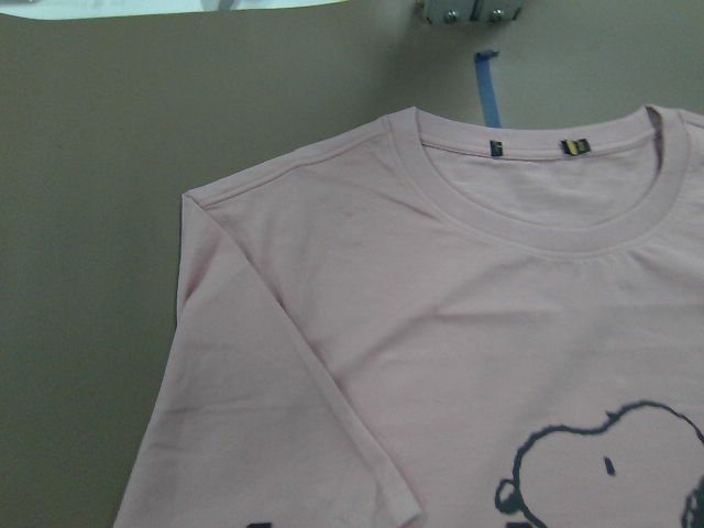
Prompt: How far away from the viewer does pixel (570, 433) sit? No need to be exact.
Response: about 10 inches

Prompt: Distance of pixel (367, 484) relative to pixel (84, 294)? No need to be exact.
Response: about 7 inches

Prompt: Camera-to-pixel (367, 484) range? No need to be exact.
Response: about 10 inches

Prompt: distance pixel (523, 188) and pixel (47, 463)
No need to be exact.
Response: about 12 inches

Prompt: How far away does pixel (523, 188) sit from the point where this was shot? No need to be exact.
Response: about 13 inches

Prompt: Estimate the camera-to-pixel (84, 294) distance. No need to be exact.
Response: about 11 inches

